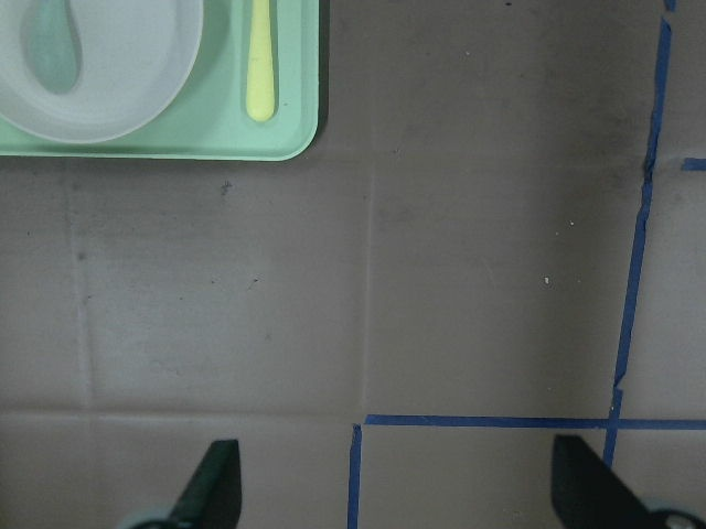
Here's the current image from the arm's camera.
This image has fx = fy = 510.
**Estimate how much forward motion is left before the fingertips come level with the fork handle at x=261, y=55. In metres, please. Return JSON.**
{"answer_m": 0.262}

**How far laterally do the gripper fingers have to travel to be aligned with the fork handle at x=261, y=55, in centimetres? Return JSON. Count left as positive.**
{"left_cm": 8.7}

